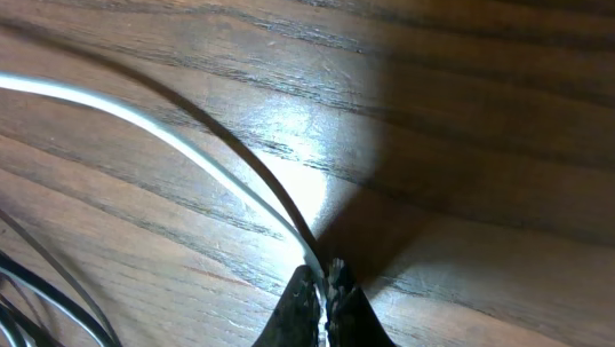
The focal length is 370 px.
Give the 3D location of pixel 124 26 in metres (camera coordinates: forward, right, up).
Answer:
(0.079, -0.039, 0.031)

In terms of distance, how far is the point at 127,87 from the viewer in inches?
3.42

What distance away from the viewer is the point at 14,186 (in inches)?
4.71

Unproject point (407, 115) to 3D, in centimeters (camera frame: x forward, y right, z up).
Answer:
(7.0, 1.9, 1.1)

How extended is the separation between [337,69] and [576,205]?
53 mm

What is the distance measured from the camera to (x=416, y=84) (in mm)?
67

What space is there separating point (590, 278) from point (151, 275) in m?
0.119

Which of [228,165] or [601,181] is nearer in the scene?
[601,181]

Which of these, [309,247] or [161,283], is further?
[161,283]

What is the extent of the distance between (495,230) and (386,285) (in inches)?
1.19

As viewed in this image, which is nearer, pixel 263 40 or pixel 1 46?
pixel 263 40

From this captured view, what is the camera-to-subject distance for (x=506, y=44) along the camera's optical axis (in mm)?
59

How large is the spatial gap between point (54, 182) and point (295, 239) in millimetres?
77

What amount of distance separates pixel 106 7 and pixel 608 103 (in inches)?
3.82

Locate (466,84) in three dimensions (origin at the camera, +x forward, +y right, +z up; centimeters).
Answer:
(6.4, 2.8, 1.6)

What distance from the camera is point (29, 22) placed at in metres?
0.086

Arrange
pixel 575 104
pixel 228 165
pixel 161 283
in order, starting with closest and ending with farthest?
pixel 575 104
pixel 228 165
pixel 161 283

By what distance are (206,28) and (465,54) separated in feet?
0.163

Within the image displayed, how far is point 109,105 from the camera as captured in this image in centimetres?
9.0

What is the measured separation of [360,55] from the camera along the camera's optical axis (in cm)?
6.8

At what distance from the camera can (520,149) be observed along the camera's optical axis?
0.067 meters

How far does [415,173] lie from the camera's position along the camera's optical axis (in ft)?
0.249

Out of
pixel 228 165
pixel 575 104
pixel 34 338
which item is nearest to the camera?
pixel 575 104
